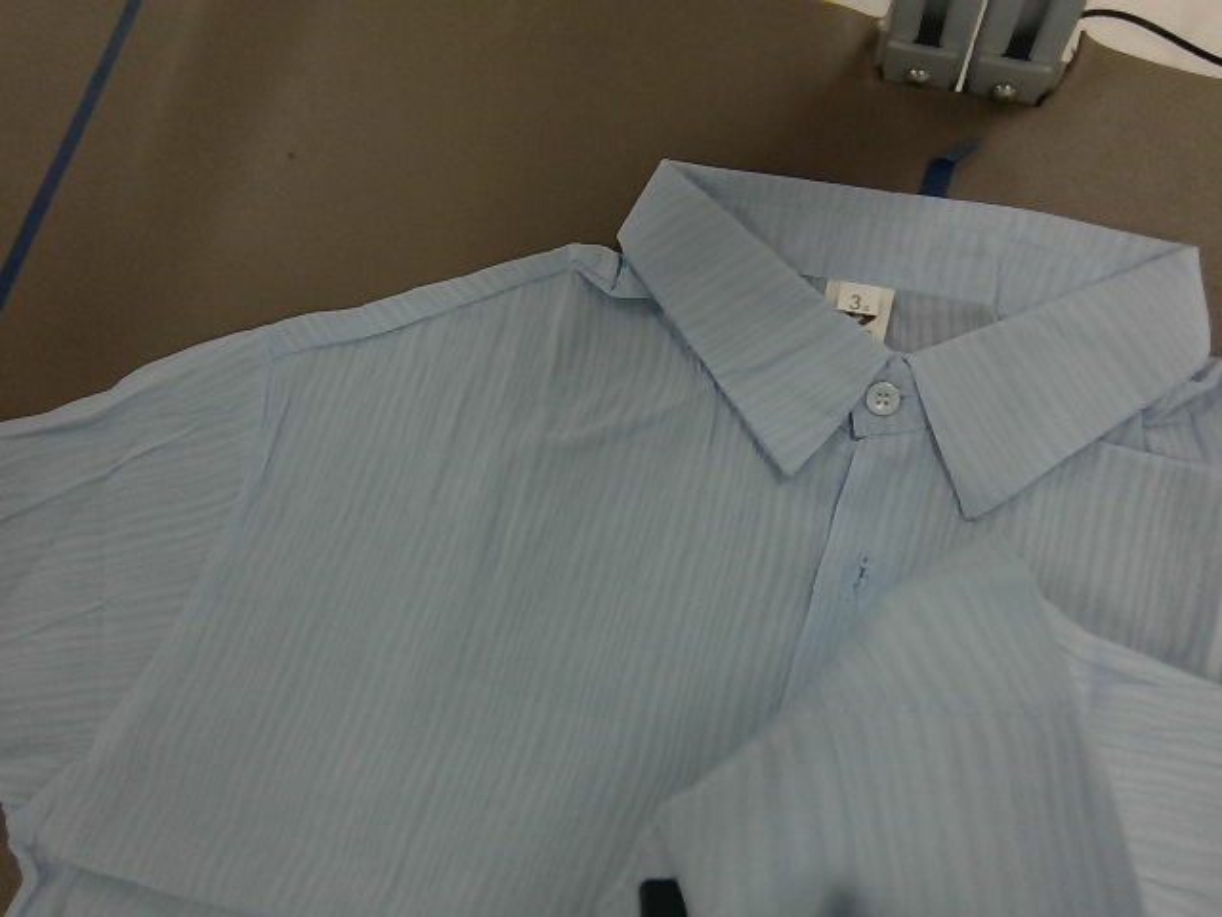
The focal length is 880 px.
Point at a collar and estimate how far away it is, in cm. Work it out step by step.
Position in the image: (1100, 325)
Opposite edges: (657, 300), (1164, 394)
Size in pixels = √((1164 − 657)² + (394 − 300)²) = 516 px
Actual size ≈ 18.3 cm
Depth = focal length × actual size / size in pixels = 880 × 18.3 / 516 = 31.2 cm
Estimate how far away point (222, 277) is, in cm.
39.7
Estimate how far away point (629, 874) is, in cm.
28.2
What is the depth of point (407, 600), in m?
0.345
